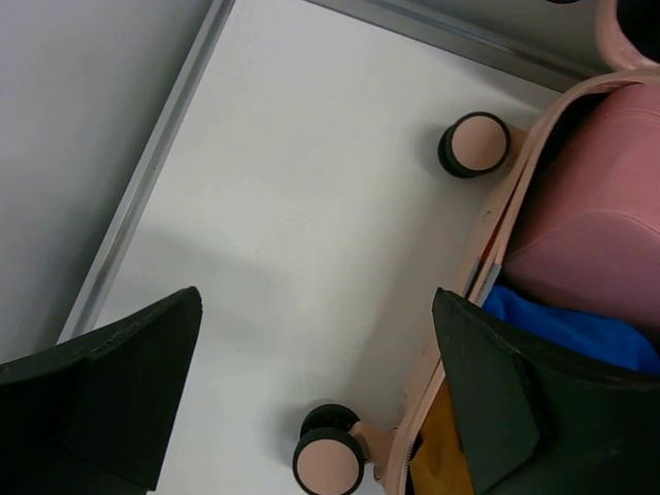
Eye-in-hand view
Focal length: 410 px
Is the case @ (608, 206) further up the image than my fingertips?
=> Yes
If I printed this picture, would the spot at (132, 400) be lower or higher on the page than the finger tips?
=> Lower
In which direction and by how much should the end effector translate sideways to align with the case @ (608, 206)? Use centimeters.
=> Right 17.4 cm
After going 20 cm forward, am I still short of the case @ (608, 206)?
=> No
